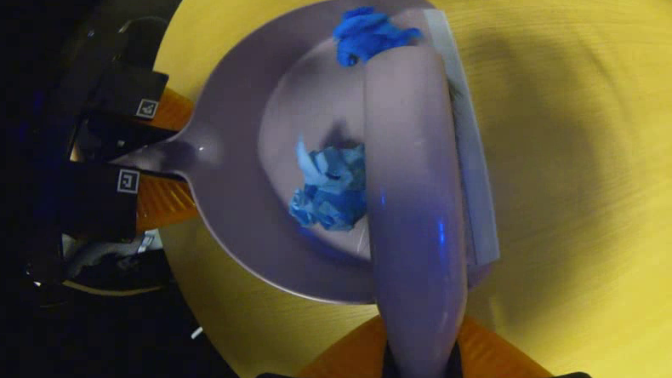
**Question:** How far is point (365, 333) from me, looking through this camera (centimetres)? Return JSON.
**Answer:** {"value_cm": 10.6}

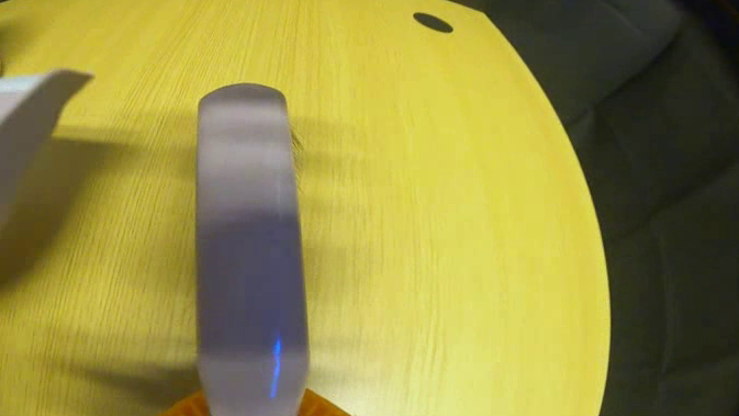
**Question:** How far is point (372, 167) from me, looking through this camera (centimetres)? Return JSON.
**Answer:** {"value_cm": 20.9}

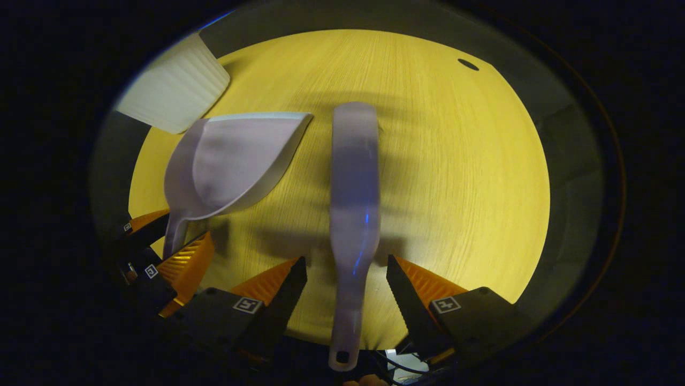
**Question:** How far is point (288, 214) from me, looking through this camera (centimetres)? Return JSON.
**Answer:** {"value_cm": 16.6}

